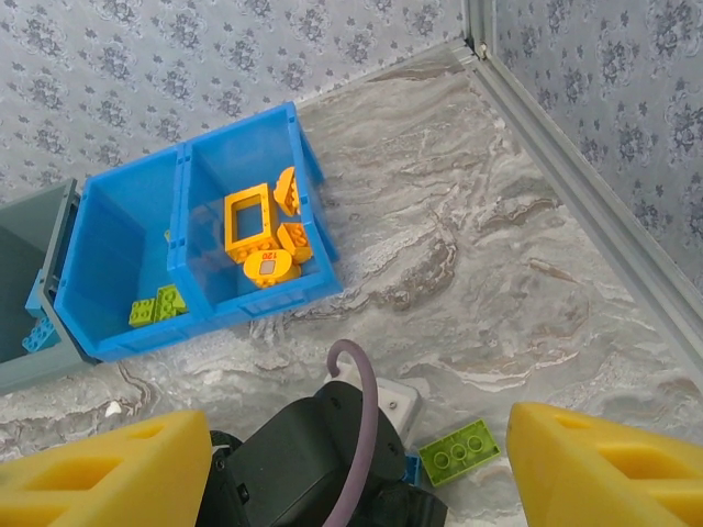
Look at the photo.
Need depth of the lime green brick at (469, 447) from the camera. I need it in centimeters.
36.3cm

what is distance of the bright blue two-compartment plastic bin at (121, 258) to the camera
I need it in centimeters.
58.5cm

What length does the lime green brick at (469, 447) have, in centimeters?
6.3cm

